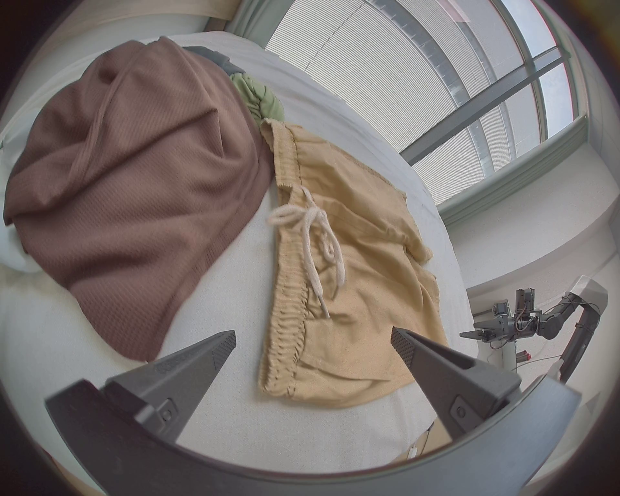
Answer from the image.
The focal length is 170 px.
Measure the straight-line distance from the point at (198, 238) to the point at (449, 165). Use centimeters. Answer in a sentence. It's about 185.4 centimeters.
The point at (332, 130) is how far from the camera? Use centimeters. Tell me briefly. Estimated at 37.9 centimeters.
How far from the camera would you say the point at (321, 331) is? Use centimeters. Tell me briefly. 14.2 centimeters.
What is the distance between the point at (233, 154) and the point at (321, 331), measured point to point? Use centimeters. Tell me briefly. approx 18.7 centimeters
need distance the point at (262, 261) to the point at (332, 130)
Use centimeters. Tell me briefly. About 40.7 centimeters.
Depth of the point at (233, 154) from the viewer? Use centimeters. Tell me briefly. 14.1 centimeters, roughly.
